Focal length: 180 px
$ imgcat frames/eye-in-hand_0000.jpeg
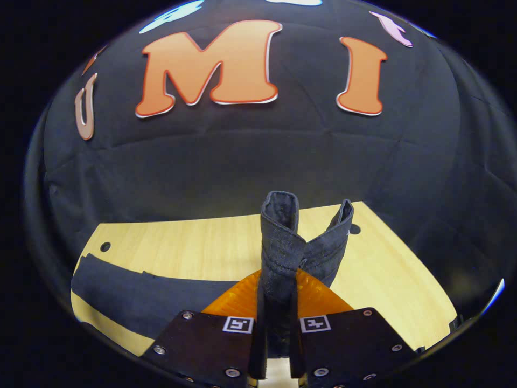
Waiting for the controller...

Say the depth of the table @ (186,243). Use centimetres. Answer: 46.6 cm or so.
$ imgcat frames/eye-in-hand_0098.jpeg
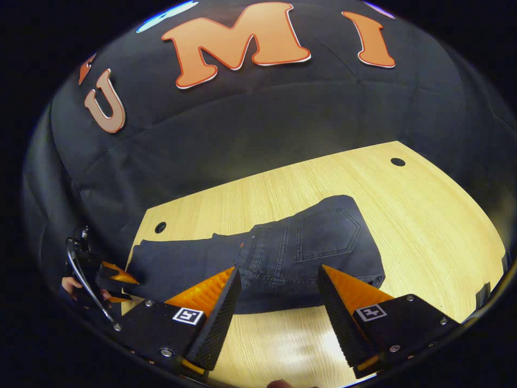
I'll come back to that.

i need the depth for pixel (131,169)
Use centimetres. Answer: Roughly 52.6 cm from the viewpoint.
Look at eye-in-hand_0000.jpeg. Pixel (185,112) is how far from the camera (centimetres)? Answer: Its depth is about 34.4 cm.
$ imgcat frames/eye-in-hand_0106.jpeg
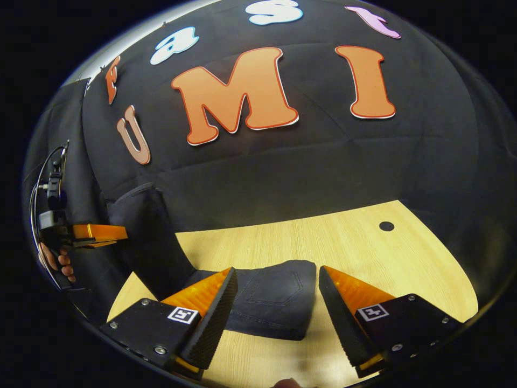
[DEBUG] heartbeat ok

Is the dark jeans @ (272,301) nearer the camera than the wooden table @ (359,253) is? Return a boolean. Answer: true
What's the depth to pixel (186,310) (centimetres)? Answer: Approximately 6.9 cm.
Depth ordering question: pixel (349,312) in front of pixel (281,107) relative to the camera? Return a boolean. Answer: true
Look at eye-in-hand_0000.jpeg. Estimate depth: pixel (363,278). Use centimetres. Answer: Approximately 31.7 cm.
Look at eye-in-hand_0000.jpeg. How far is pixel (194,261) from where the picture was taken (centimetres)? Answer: The depth is 40.4 cm.
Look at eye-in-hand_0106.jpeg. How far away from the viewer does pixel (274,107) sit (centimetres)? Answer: Looks like 42.9 cm.
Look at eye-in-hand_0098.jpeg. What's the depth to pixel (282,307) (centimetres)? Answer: Roughly 24.3 cm.
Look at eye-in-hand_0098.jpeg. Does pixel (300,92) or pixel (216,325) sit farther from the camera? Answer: That's pixel (300,92).
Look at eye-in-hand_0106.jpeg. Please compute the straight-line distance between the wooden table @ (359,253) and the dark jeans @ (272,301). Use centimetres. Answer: Roughly 28.4 cm in a straight line.
